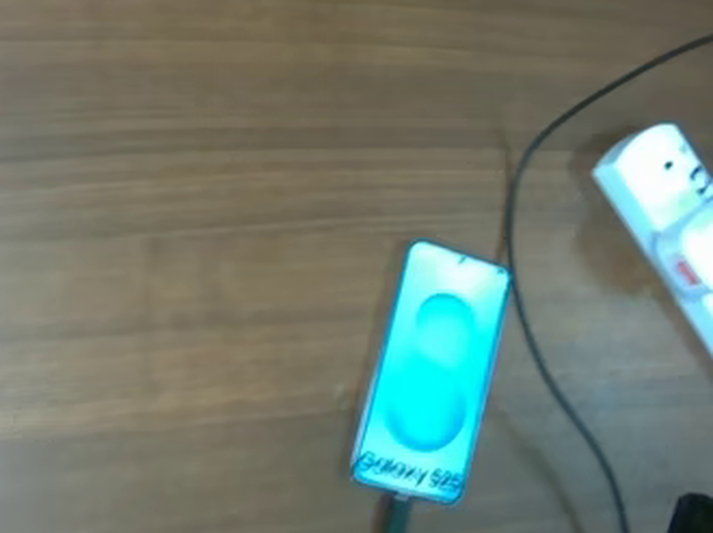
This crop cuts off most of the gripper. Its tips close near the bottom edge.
Operator: If I wanted my jaws lined up with the socket at (651, 175), how far would I slide sideways?
Robot: About 20.6 centimeters to the right, I think.
Operator: Determine the axial distance between the fingertips and the cyan-screened smartphone at (431, 380).
Robot: Estimated 27.6 centimeters.
Operator: How far do I need to slide sideways to line up with the cyan-screened smartphone at (431, 380)?
Robot: Close to 5.7 centimeters to the right.
Operator: How far should I advance the hand so its fingertips are level with the socket at (651, 175)?
Robot: Roughly 36.7 centimeters ahead of the tips.
